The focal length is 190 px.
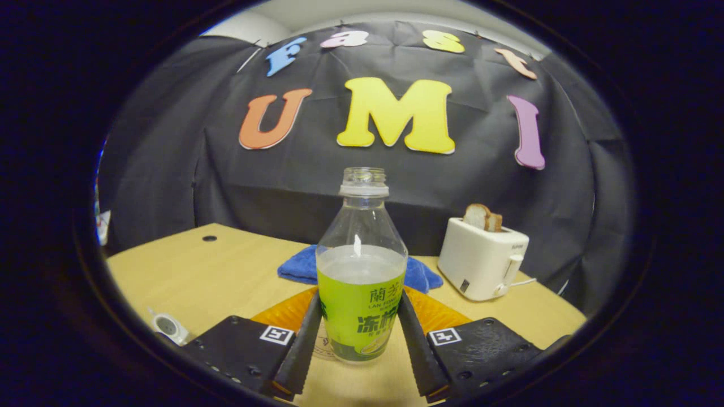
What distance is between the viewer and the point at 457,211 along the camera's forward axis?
48.5 centimetres

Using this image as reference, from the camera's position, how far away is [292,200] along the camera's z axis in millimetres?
585

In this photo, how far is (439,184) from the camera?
0.487 meters

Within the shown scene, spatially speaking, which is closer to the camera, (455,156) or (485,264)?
(485,264)

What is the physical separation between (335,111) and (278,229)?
1.727 feet

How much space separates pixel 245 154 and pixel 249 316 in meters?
0.708

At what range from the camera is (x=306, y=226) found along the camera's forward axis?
23.31 inches

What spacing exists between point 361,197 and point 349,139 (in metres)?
0.490

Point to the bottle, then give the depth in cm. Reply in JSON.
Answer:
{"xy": [361, 271], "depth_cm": 9.5}

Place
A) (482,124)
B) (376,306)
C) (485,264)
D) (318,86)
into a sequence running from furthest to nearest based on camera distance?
(318,86) → (482,124) → (485,264) → (376,306)

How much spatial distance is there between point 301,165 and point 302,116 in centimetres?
22.8

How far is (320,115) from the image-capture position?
55.2 centimetres

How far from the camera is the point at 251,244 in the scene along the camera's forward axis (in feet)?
1.582

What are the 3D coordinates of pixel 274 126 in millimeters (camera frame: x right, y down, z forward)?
(-357, -369, 591)

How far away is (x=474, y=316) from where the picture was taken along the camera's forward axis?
23.3cm

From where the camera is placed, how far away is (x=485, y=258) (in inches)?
10.84

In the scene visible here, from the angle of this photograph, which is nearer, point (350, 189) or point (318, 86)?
point (350, 189)

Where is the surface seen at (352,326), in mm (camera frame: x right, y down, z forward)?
(-8, 92, 98)
